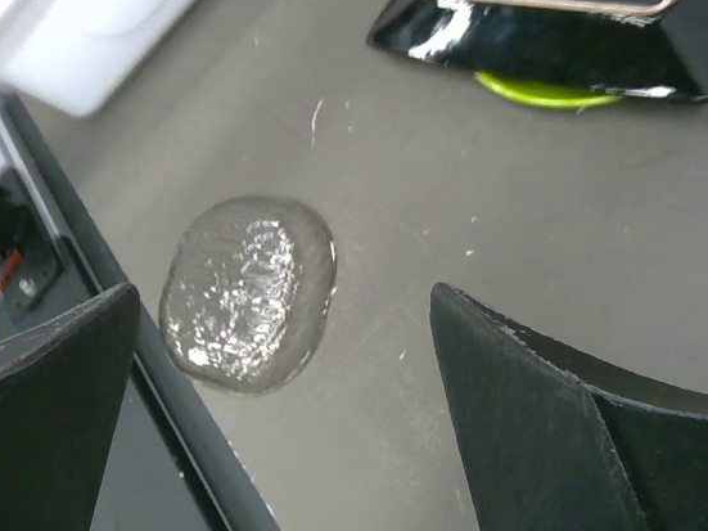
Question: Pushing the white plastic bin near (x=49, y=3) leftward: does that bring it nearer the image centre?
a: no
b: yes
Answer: a

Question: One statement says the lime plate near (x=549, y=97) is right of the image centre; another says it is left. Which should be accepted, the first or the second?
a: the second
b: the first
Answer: b

